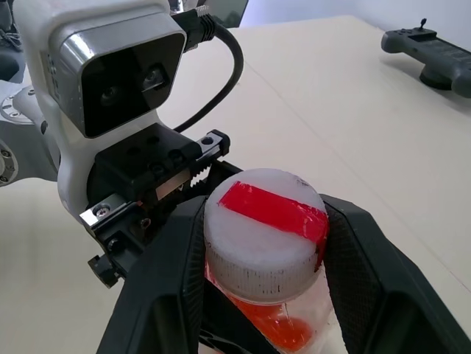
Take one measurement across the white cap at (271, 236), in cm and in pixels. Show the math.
Real span ~ 3.0 cm
Edges: (204, 228), (312, 241)
Apparent span = sqrt((312 - 204)**2 + (241 - 228)**2) = 109 px
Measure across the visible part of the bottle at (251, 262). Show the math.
Real span ~ 3.3 cm
Edges: (207, 264), (321, 259)
Apparent span = sqrt((321 - 207)**2 + (264 - 259)**2) = 114 px
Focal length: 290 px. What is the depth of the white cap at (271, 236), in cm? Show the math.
Distance = focal length * real span / apparent span = 290 * 3.0 / 109 = 8.0 cm
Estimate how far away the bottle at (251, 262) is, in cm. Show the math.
Distance = focal length * real span / apparent span = 290 * 3.3 / 114 = 8.4 cm
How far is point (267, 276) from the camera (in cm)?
7.7
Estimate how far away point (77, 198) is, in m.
0.141
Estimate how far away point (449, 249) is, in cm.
26.9
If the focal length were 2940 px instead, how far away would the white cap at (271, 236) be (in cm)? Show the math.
Distance = focal length * real span / apparent span = 2940 * 3.0 / 109 = 80.9 cm
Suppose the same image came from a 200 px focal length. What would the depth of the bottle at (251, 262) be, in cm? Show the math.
Distance = focal length * real span / apparent span = 200 * 3.3 / 114 = 5.8 cm
